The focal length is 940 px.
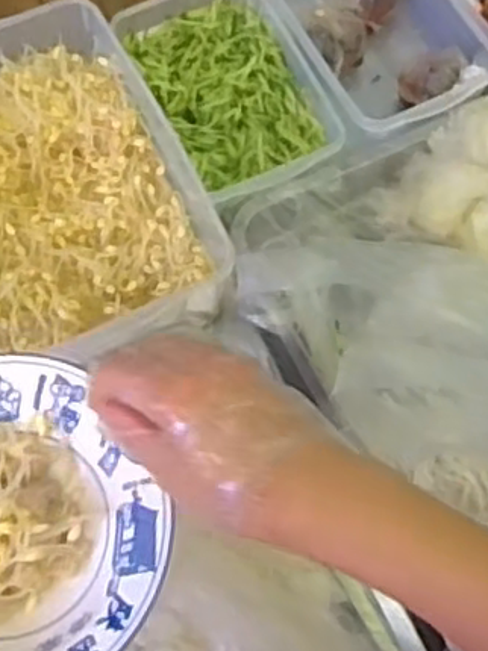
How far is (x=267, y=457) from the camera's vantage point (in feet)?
1.437

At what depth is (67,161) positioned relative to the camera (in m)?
0.831

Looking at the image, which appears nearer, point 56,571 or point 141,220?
point 56,571

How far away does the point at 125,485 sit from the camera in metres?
0.573

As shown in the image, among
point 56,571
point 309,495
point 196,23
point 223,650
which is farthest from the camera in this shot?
point 196,23

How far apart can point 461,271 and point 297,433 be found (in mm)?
362

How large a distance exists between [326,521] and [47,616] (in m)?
0.210

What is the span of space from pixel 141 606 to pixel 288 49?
0.536m

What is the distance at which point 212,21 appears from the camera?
2.870 feet

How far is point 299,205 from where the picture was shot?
2.750ft

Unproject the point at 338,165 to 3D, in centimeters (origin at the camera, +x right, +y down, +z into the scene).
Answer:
(8.5, -14.3, 83.1)

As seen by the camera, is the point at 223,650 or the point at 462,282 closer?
the point at 223,650

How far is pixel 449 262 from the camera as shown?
2.514ft

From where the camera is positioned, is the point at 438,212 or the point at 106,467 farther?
the point at 438,212

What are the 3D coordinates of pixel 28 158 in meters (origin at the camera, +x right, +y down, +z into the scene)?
(-0.189, -0.147, 0.816)

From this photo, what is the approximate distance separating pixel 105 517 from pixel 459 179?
426mm

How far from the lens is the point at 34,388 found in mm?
586

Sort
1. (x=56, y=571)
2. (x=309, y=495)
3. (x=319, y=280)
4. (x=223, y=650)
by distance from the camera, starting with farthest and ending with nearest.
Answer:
1. (x=319, y=280)
2. (x=223, y=650)
3. (x=56, y=571)
4. (x=309, y=495)

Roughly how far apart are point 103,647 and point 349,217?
44.5 centimetres

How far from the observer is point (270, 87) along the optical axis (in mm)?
863

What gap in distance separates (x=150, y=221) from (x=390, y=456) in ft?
0.933

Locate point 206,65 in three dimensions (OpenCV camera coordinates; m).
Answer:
(-0.035, -0.243, 0.862)

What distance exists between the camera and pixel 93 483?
58.3 cm
